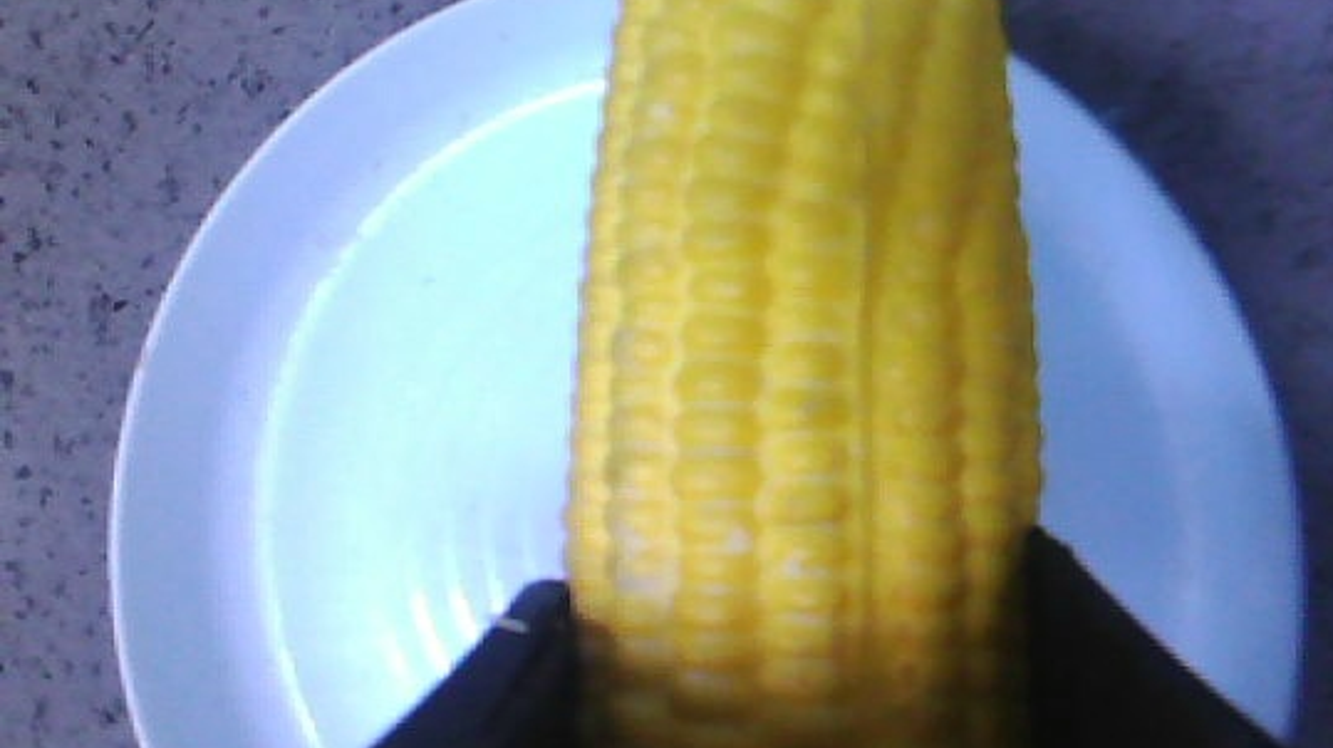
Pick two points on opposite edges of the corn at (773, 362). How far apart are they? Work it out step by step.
Actual size ≈ 4.2 cm
Edge pixels: (580, 368), (1031, 356)
Size in pixels = sqrt((1031 - 580)^2 + (368 - 356)^2) = 451 px
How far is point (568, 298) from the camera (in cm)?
21.4
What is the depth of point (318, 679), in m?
0.208
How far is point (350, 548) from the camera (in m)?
0.214
